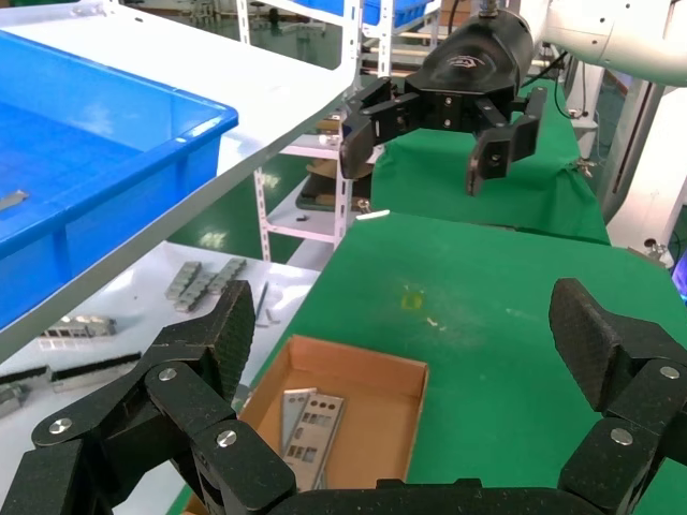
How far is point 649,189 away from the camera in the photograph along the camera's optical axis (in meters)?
1.690

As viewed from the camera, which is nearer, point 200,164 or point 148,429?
point 148,429

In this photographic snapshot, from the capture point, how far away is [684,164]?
1.610 meters

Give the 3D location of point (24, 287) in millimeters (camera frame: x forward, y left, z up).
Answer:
(285, 189, -18)

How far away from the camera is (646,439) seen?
7.8 cm

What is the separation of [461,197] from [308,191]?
0.806 m

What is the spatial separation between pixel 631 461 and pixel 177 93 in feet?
1.512

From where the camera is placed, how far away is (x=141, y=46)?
72.3 cm

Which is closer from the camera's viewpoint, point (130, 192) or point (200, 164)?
point (130, 192)

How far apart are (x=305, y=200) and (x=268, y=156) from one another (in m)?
1.433

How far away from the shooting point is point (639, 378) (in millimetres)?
96

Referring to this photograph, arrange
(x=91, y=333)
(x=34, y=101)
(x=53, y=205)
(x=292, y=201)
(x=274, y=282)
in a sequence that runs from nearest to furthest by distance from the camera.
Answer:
(x=53, y=205)
(x=34, y=101)
(x=91, y=333)
(x=274, y=282)
(x=292, y=201)

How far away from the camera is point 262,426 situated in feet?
1.735

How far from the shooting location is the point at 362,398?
566mm

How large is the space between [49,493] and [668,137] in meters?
1.983

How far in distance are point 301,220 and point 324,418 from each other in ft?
4.397

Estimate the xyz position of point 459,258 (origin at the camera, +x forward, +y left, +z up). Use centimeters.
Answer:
(84.3, -21.3, -0.1)

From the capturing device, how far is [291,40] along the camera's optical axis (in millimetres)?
4120

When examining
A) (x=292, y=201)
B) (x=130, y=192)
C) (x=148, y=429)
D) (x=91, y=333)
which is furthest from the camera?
(x=292, y=201)

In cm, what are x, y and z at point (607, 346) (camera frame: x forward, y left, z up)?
(11.4, -6.7, -2.2)

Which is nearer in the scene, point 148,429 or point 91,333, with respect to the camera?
point 148,429

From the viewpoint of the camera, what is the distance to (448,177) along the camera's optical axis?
1379 mm

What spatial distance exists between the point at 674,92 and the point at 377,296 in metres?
1.459
